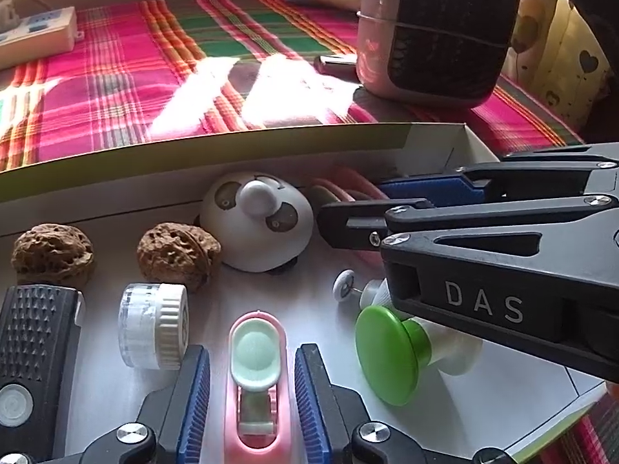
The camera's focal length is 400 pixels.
A bar sliding in from the right side of the image would reach which one last, the green-capped knob or the white round gadget? Format: JSON
=> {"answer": "the white round gadget"}
In a depth map where nearer surfaces are rendered brighter, which of the white round gadget or the black remote would appear darker? Format: JSON
=> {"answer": "the white round gadget"}
After the wrist spins the camera half a turn around its viewing axis, where would the green-capped knob be relative to the black remote: left or right? Format: JSON
=> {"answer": "left"}
In the camera image, is it false that the black remote isn't on the white round gadget's right? Format: JSON
=> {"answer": "no"}
If the camera may only move in a straight line, which of the white round gadget or the black remote is the longer trip to bump? Format: JSON
=> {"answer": "the white round gadget"}
Once the picture is rotated 180 degrees, which would have the larger top-origin y pixel value, the white round gadget or the green-capped knob? Format: JSON
=> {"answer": "the white round gadget"}
